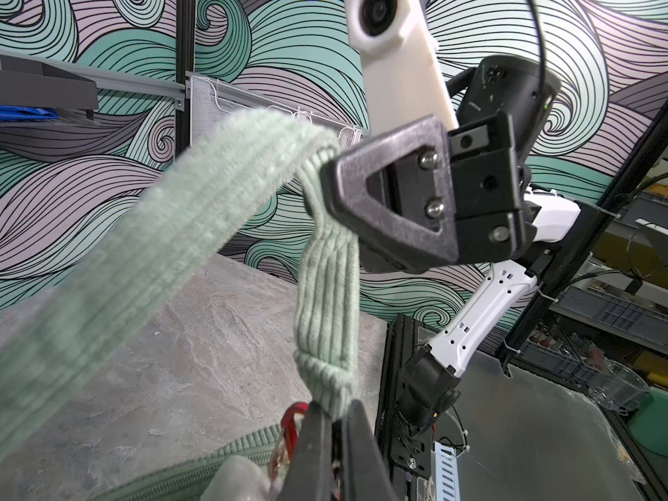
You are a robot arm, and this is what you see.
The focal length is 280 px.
distance from camera to point (x=621, y=469) = 22.3 inches.
distance from camera to point (x=459, y=170) = 5.3 inches.
distance from camera to point (x=295, y=431) = 5.1 inches.
distance from camera to point (x=112, y=114) = 24.2 inches.
distance from camera to point (x=440, y=474) = 18.1 inches.
distance from camera to point (x=157, y=21) = 25.0 inches.
